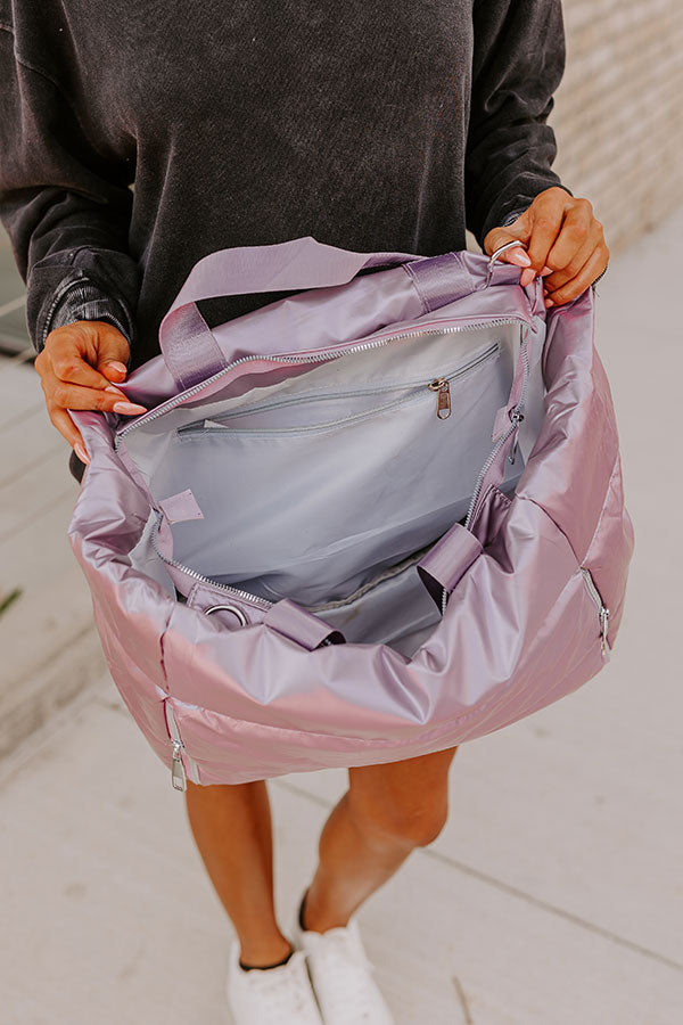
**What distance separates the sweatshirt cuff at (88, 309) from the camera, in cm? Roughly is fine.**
120 cm.

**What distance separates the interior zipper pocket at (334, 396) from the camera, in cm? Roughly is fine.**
121 cm.

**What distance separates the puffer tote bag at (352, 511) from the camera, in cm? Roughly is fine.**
125 cm.

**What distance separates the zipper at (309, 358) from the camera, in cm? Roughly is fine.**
114 cm.

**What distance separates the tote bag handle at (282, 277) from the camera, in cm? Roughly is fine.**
112 cm.

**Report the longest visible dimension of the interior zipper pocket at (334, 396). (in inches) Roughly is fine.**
11 in.

